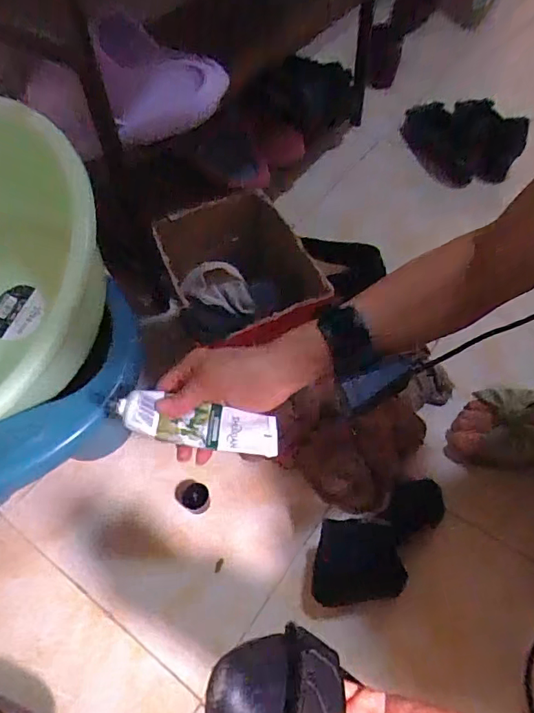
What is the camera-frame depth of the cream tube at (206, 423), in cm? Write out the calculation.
Edge pixels: (114, 408), (278, 443)
True size parallel to the image plane ≈ 14.4 cm
Apparent size = √((278 - 114)² + (443 - 408)²) = 168 px
Focal length ≈ 510 px
Distance from the camera = focal length × true size / apparent size = 510 × 14.4 / 168 = 43.7 cm
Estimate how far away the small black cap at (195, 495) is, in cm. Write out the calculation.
Edge pixels: (195, 482), (195, 511)
True size parallel to the image plane ≈ 3.4 cm
Apparent size = 511 - 482 = 29 px
Distance from the camera = focal length × true size / apparent size = 510 × 3.4 / 29 = 59.8 cm
